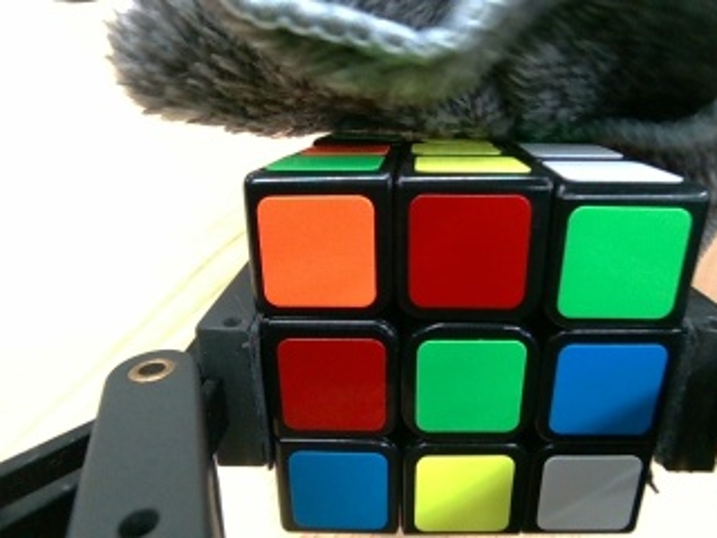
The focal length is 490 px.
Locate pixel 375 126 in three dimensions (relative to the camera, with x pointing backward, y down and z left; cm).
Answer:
(-9.2, -2.7, -0.3)

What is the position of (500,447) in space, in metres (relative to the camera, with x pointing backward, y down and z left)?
(-0.075, 0.028, -0.022)

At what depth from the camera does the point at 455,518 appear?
80 millimetres

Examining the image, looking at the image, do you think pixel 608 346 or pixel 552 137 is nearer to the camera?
pixel 608 346

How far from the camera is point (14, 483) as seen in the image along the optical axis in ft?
0.216

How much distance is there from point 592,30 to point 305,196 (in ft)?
0.246

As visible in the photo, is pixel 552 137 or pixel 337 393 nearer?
pixel 337 393

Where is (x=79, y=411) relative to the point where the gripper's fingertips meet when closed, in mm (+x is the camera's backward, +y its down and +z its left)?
(-57, 40, 112)

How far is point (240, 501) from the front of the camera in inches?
6.07

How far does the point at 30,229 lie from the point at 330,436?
0.199m

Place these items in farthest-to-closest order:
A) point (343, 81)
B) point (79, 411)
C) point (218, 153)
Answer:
point (218, 153) → point (79, 411) → point (343, 81)

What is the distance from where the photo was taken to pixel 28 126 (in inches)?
10.29

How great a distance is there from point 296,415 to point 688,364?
0.060 metres

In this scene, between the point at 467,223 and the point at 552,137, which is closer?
the point at 467,223

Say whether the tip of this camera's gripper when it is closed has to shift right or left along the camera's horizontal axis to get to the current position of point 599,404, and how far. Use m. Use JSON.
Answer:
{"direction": "right", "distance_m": 0.018}

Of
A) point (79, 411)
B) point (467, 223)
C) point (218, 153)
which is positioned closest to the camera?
point (467, 223)

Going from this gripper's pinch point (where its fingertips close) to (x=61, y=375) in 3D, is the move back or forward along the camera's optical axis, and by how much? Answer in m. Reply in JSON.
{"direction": "forward", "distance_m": 0.065}

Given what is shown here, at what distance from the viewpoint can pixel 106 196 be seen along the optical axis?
233 mm

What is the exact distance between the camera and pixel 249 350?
0.073 m

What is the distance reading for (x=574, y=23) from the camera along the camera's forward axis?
0.315 feet

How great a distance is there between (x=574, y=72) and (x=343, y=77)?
0.164ft

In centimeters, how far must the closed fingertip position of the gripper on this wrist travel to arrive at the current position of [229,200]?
15.3

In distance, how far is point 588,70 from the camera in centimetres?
10.1

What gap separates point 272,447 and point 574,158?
0.069 meters

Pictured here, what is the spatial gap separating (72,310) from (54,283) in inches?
0.65

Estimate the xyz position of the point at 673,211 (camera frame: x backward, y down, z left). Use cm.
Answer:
(-6.1, -0.8, -4.2)

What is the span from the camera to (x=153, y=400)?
0.214 ft
